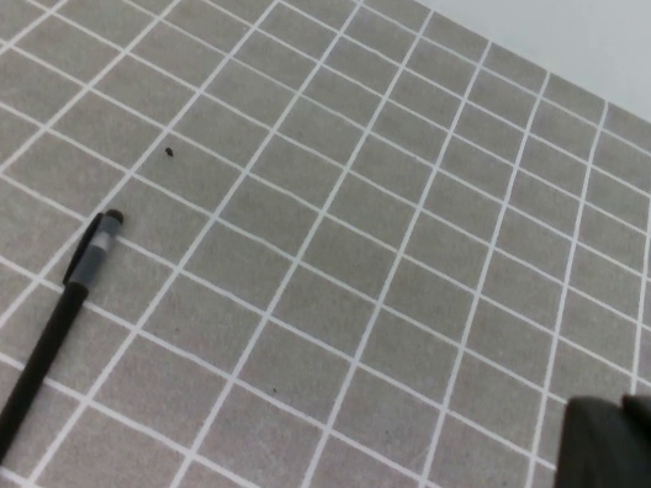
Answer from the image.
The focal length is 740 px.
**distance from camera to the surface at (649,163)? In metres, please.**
The camera is 0.563 metres from the surface at (649,163).

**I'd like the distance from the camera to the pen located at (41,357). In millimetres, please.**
Roughly 314 millimetres.

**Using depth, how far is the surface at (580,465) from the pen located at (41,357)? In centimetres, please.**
It comes to 26.3 centimetres.

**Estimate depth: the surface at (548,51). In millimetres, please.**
Around 564 millimetres.

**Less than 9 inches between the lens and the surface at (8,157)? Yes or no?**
No.

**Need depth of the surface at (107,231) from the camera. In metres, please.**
Looks like 0.371 metres.

